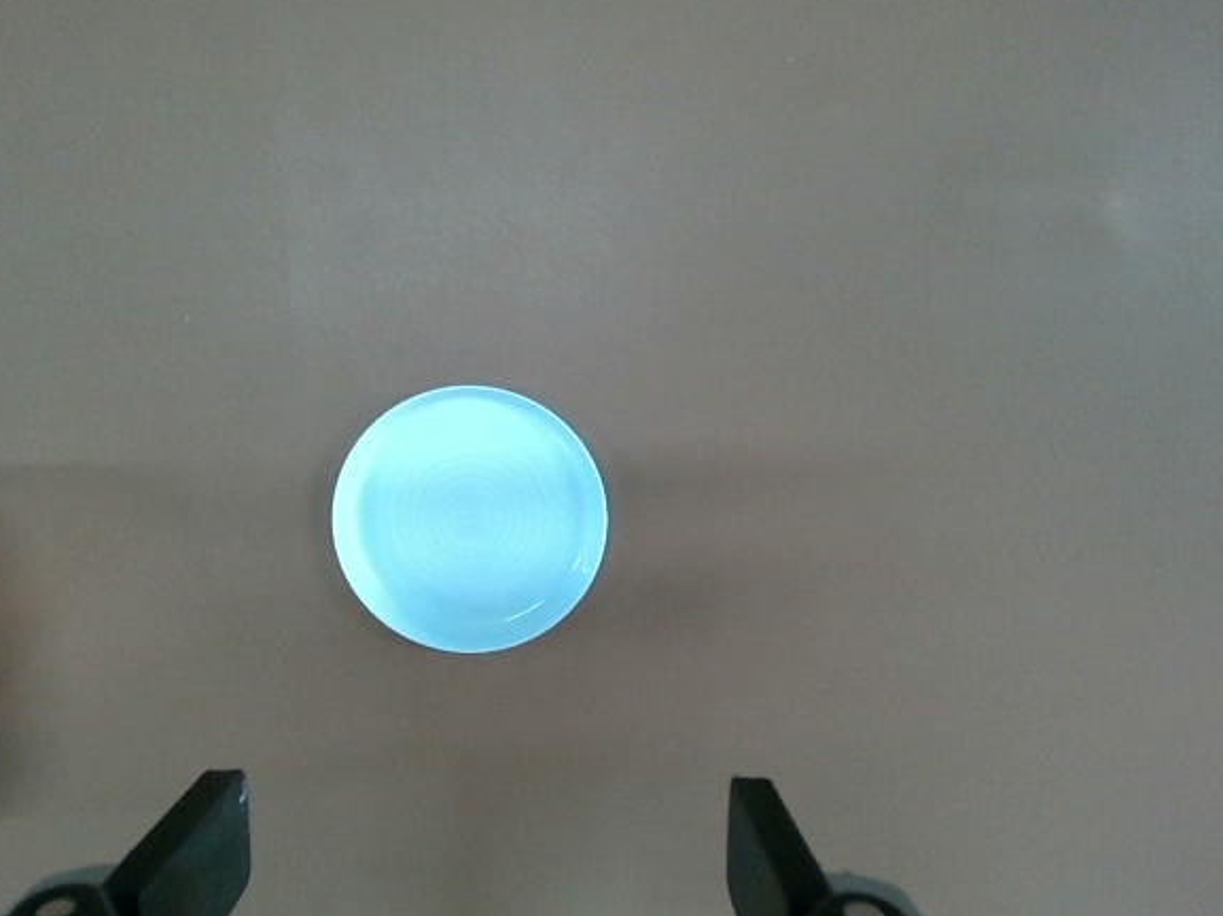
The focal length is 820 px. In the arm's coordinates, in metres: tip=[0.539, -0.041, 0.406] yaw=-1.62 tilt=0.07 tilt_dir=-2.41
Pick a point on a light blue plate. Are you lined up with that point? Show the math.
Light blue plate: pixel (471, 495)
Spot straight below the gripper: (498, 486)
Offset right in the image ≈ -0.019 m
Offset up in the image ≈ -0.005 m
Image right, in the arm's axes = (cos(yaw), sin(yaw)) = (cos(-1.62), sin(-1.62)) = (-0.049, -0.999)
Image up, in the arm's axes = (-sin(yaw), cos(yaw)) = (0.999, -0.049)
Move = offset right · image right + offset up · image up = -0.019 · (-0.049, -0.999) + (-0.005) · (0.999, -0.049) = (-0.004, 0.019) m
Goal = tip + move = (0.539, -0.041) + (-0.004, 0.019) = (0.535, -0.022) m
Distance to move = √((-0.004)² + 0.019²) = 0.019 m
Lined up (within 0.02 m)? 0.019 < 0.02, so yes
